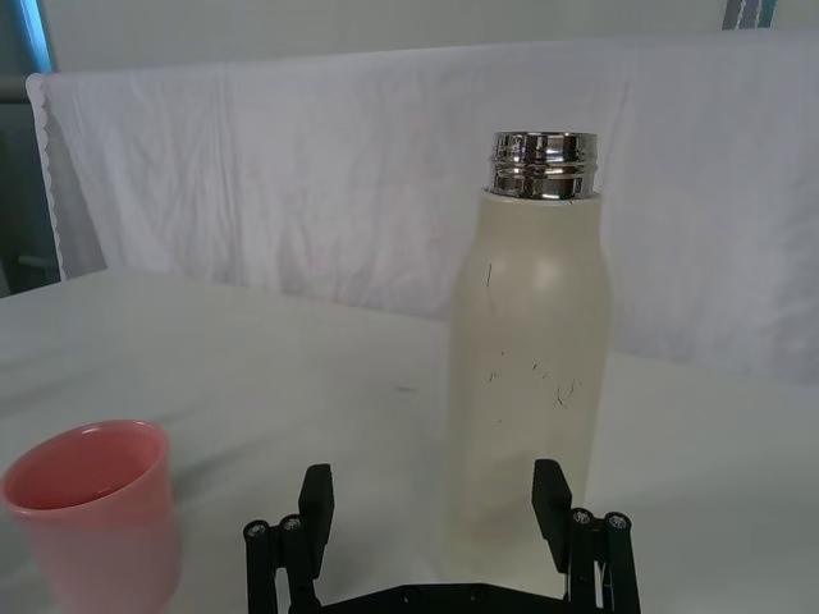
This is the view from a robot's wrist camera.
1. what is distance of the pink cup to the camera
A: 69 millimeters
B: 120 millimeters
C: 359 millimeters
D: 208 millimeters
D: 208 millimeters
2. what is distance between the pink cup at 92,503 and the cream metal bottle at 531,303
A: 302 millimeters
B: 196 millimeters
B: 196 millimeters
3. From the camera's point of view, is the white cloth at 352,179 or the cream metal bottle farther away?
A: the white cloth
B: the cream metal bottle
A: the white cloth
